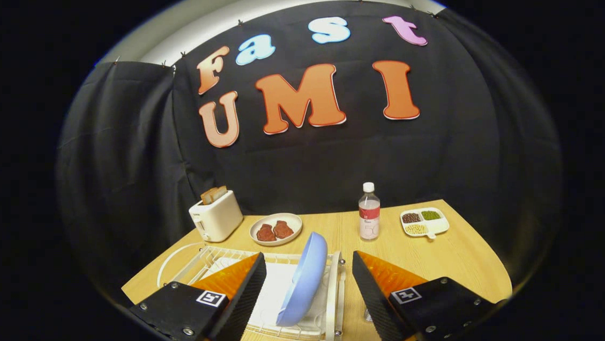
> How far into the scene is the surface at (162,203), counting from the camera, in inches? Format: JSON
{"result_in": 28.8}
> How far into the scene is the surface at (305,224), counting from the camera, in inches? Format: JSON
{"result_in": 23.1}
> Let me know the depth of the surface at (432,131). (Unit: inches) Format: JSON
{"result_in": 21.1}
